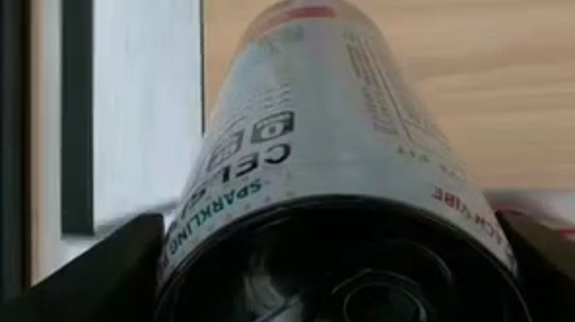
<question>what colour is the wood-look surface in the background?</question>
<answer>light tan</answer>
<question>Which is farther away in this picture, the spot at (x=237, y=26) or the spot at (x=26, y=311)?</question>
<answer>spot at (x=237, y=26)</answer>
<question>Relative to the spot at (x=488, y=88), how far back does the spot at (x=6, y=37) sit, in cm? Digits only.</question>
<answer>7.8</answer>
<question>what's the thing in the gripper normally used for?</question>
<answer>holding a drink</answer>
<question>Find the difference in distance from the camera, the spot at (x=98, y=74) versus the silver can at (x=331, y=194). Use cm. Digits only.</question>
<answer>29.1</answer>
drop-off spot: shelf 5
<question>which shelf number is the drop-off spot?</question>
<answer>the drop-off spot is shelf 5.</answer>
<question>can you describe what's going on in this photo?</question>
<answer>a printed drink can is being held up close to the camera, between two dark gripper fingers at the bottom corners. behind it there's a light wood-look surface on the right and a pale panel with dark edges on the left. the picture is a bit blurry.</answer>
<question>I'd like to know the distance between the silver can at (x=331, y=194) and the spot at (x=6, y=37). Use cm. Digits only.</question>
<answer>34.6</answer>
